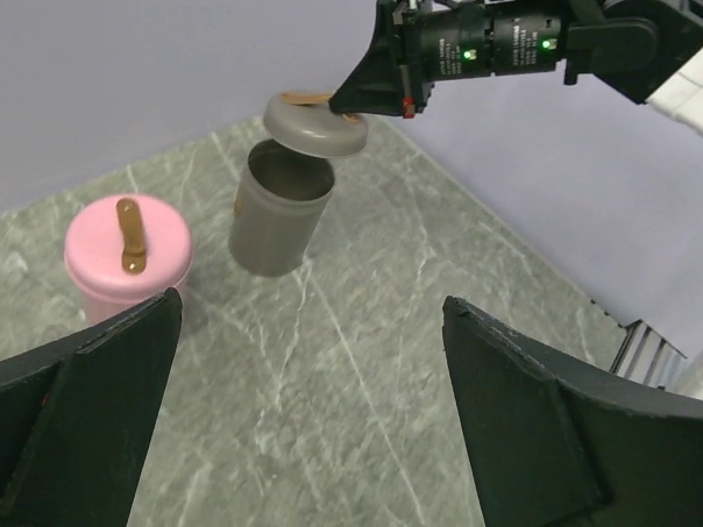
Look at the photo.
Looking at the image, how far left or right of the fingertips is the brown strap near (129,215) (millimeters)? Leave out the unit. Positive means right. -178
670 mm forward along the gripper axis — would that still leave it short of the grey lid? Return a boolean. False
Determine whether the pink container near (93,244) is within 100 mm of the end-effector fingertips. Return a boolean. False
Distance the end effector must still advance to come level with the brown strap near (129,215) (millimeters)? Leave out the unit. 204
